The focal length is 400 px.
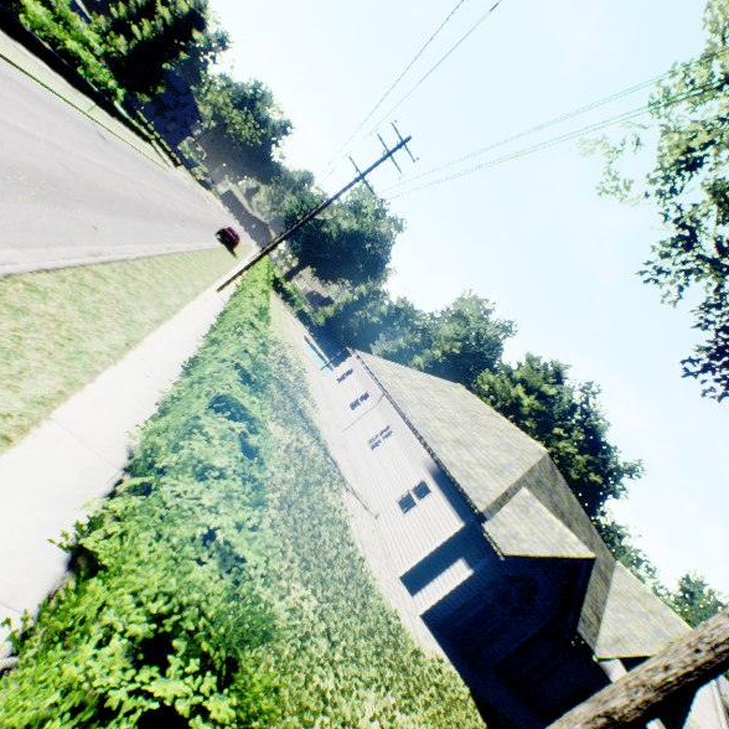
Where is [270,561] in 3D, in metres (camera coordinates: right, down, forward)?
(-0.84, 1.78, 3.59)

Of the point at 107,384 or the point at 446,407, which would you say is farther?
the point at 446,407

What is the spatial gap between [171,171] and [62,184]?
3803cm

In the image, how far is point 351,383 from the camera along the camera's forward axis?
27492mm

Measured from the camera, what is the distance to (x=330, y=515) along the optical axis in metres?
11.5

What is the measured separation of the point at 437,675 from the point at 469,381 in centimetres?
6585

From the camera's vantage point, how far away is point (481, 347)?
74.6m

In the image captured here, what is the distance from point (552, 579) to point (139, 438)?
43.6 ft

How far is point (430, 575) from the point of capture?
12.9m

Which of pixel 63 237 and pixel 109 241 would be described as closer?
pixel 63 237

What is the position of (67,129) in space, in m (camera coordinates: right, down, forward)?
(-12.06, -9.55, 16.51)

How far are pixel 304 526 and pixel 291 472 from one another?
210 centimetres

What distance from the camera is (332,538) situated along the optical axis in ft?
32.9

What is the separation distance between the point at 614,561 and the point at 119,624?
27.8m

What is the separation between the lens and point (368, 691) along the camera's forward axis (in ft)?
22.7

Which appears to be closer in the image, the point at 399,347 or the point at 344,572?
the point at 344,572

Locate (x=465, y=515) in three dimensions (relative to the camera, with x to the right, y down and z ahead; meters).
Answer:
(3.40, 5.05, 13.17)

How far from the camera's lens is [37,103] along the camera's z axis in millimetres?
15354

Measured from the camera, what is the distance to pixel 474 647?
13535 millimetres

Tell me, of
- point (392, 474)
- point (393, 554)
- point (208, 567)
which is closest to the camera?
point (208, 567)

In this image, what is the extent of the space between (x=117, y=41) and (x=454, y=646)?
65625 mm

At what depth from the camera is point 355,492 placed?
51.6 ft

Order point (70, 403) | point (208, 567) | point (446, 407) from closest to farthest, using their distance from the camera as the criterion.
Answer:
point (208, 567) → point (70, 403) → point (446, 407)
